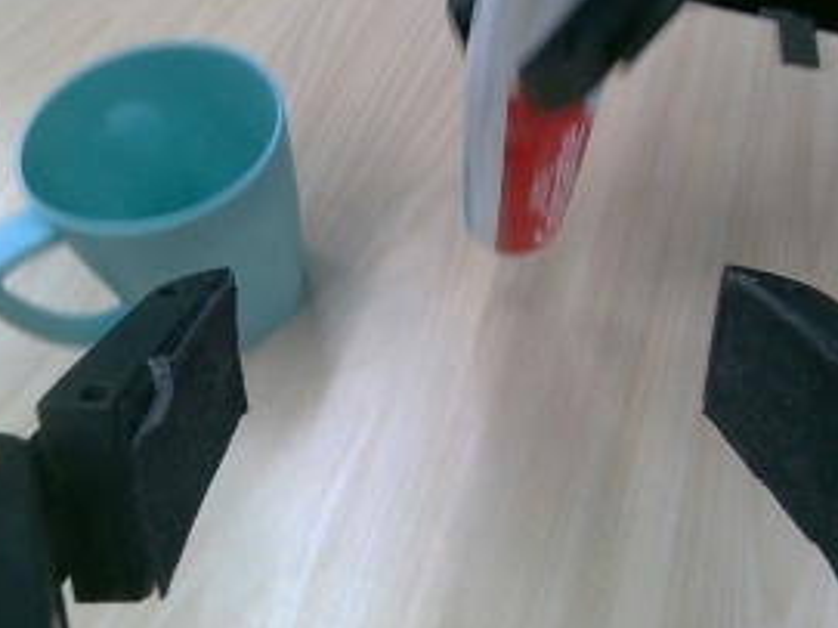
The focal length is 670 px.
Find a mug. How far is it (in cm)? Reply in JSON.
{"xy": [156, 165], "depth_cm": 27.4}
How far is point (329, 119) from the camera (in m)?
0.362
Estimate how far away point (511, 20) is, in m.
0.140
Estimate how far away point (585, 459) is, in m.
0.258
